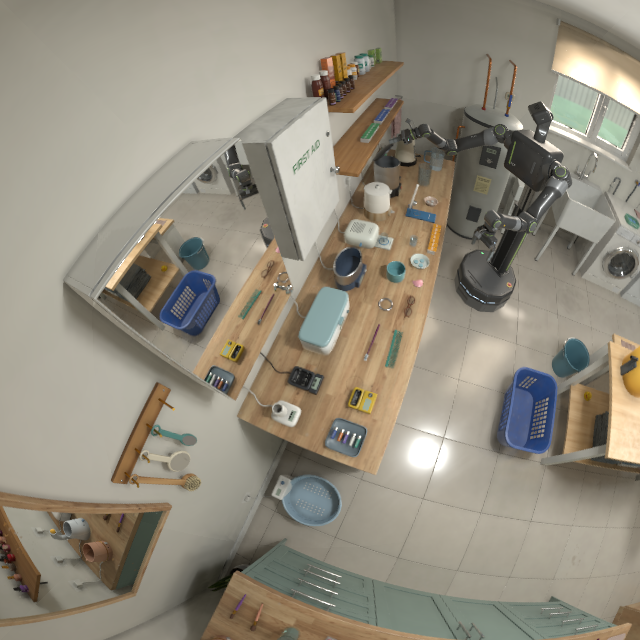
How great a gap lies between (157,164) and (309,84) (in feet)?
2.522

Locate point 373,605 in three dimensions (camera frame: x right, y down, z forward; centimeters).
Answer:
(25.9, 138.1, 89.8)

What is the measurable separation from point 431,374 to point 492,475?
2.961ft

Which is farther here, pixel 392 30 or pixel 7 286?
pixel 392 30

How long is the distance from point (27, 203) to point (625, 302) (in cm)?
427.5

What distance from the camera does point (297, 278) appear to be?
1354 mm

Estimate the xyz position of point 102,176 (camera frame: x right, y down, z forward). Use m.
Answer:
(-0.402, -0.265, 0.383)

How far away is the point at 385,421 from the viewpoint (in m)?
1.064

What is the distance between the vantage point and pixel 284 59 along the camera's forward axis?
0.686 meters

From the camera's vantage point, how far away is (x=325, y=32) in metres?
0.796

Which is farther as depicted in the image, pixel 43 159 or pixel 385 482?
pixel 385 482

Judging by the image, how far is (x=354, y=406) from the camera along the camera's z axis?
108.8 centimetres

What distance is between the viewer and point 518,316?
213.0 cm

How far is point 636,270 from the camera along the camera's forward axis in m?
1.648

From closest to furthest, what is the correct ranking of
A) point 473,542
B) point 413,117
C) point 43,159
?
point 43,159 < point 473,542 < point 413,117

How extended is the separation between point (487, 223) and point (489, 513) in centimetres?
185.1

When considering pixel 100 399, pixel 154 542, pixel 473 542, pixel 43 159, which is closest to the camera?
pixel 43 159

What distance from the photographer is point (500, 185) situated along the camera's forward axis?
6.553 feet

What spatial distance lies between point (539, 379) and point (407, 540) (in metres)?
1.458

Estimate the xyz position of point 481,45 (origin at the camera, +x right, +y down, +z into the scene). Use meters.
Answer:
(1.327, -2.255, 1.335)

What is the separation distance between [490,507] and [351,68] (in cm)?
274.4

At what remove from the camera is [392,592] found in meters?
1.103

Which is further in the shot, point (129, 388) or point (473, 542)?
point (473, 542)
